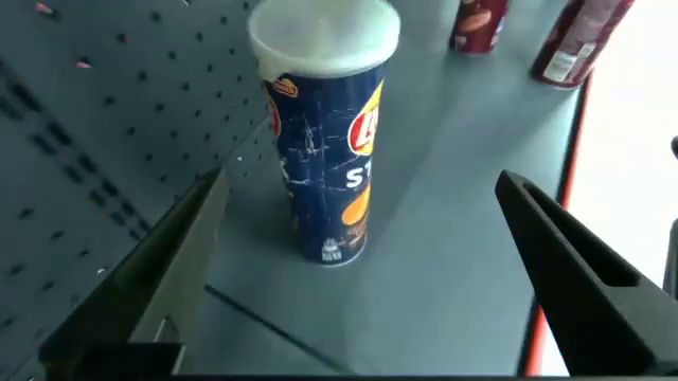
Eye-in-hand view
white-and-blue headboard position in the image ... No white-and-blue headboard visible
